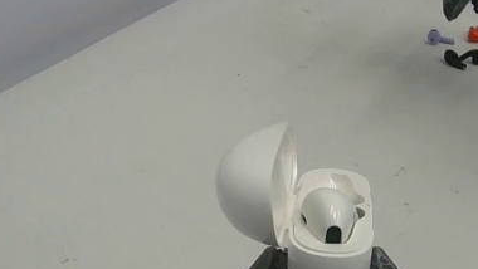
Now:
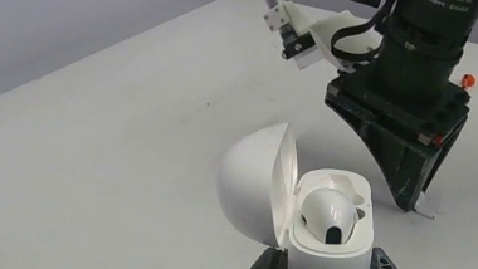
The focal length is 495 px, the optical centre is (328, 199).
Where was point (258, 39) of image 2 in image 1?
[290, 5]
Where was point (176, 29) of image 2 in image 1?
out of view
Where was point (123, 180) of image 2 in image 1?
[156, 157]
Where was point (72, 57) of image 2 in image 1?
[102, 34]
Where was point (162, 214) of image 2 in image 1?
[196, 191]
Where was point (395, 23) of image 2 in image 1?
moved
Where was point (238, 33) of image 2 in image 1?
out of view
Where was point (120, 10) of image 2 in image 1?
out of view
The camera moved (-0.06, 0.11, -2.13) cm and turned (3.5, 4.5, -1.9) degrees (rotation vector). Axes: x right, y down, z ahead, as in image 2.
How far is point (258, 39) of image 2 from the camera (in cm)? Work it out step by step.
Match in image 1: (290, 5)
Lens distortion: small
Corrected for the turn = (290, 5) rotated by (-3.5, -4.5, 1.9) degrees = (258, 36)
Shift in y = 36 - 39 = -3 px, too small to triangulate
Depth ≈ 72.1 cm
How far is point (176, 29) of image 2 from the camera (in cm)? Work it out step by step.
Match in image 1: out of view, so can't triangulate
Depth ≈ 74.4 cm
